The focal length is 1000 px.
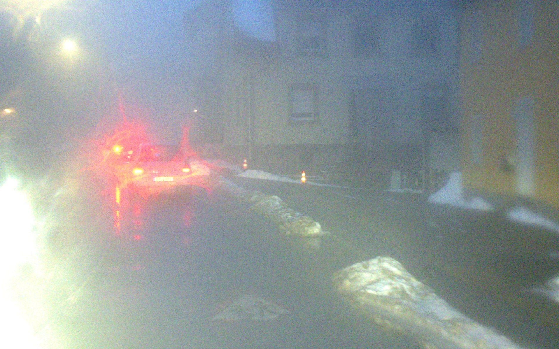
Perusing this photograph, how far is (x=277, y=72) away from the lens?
130 feet

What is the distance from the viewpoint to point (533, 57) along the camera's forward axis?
23.6 metres

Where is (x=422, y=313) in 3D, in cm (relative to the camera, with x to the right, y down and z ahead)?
(138, 135, 951)

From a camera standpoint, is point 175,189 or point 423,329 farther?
point 175,189

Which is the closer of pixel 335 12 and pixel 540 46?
pixel 540 46

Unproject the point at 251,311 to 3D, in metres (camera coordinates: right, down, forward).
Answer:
(-0.26, 1.37, 9.73)

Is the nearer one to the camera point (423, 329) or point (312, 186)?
point (423, 329)

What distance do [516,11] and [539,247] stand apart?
9164mm

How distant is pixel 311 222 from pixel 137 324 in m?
8.39

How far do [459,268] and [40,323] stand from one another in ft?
21.3

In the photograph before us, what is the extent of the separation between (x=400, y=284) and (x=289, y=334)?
2.37m

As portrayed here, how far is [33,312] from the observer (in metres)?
9.44

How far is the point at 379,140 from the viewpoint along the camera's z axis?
3898 cm

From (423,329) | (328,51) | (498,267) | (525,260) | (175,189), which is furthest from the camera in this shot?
(328,51)

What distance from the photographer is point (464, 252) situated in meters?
15.0

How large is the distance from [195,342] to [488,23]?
864 inches

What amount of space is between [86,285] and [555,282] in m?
5.79

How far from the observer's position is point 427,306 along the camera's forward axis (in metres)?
10.3

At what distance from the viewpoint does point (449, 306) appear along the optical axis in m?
9.97

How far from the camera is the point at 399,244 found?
632 inches

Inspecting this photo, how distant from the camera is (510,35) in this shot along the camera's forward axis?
83.9 ft

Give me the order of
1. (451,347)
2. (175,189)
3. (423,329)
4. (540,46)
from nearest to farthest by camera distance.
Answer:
(451,347) → (423,329) → (540,46) → (175,189)

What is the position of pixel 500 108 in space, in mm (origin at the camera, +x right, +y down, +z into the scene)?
(5896, -1643, 26434)
